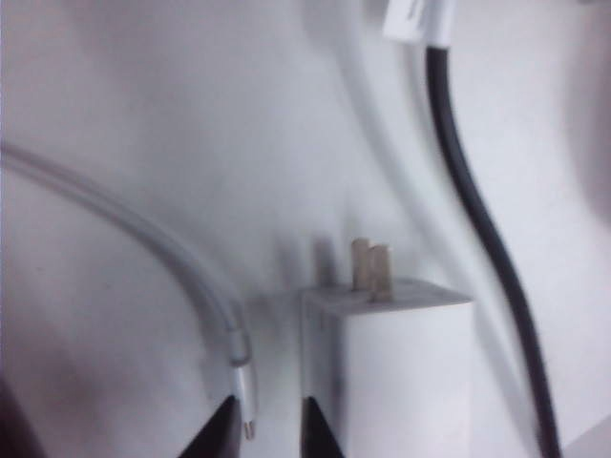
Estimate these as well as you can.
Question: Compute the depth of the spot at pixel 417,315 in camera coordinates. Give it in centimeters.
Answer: 11.2 centimeters or so.

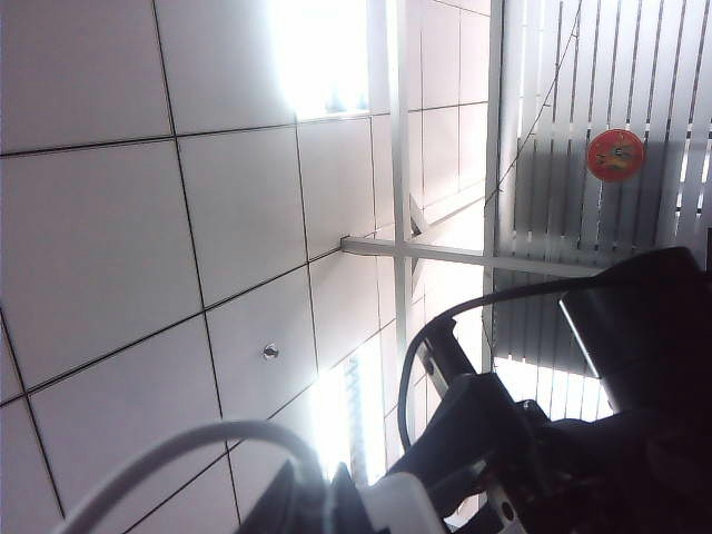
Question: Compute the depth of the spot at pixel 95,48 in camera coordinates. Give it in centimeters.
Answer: 126.9 centimeters or so.

